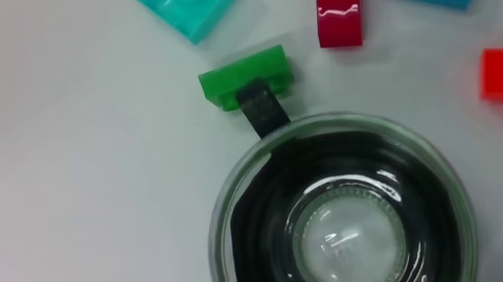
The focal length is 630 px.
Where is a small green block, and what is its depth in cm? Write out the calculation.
Position in the image: (268, 65)
Opposite edges: (206, 97), (288, 66)
Size in pixels = √((288 - 206)² + (97 - 66)²) = 88 px
Actual size ≈ 3.0 cm
Depth = focal length · actual size / size in pixels = 630 · 3.0 / 88 = 21.5 cm
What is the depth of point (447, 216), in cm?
18.6
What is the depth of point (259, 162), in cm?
18.8
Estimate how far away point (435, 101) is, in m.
0.22
